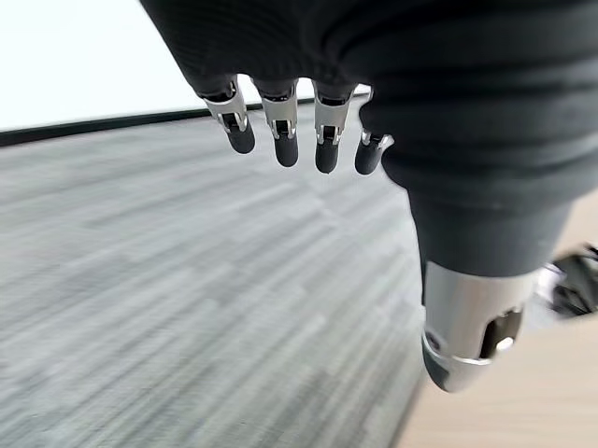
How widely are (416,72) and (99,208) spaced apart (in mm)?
809

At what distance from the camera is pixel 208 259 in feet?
2.507

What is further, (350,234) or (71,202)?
(350,234)

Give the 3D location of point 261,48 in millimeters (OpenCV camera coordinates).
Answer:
(-10, -42, 63)

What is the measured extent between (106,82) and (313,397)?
90.8 cm

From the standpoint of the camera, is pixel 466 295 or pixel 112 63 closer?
pixel 466 295

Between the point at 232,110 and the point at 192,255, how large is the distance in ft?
2.181

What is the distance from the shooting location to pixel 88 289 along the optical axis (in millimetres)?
594

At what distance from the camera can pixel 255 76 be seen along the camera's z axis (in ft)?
0.248

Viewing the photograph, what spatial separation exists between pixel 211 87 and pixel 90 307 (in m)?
0.650

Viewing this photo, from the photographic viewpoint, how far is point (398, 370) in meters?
0.928

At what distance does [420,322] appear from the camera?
43.03 inches

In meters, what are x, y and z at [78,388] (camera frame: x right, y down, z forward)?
(-0.405, 0.263, 0.518)

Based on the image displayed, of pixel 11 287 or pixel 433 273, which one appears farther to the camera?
pixel 11 287

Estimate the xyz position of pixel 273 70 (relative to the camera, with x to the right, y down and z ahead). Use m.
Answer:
(-0.008, -0.041, 0.070)

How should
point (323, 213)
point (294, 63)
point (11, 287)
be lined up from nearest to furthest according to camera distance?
point (294, 63) < point (11, 287) < point (323, 213)

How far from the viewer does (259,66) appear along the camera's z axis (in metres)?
0.071

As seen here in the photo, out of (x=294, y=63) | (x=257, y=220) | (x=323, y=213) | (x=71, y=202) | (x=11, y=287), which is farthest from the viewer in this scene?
(x=323, y=213)

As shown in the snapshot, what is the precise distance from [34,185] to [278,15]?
2.715ft

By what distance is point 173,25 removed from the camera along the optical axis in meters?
0.065

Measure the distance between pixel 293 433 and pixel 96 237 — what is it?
62.5 centimetres

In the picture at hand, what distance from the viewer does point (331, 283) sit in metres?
0.949

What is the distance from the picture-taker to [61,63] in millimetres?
592
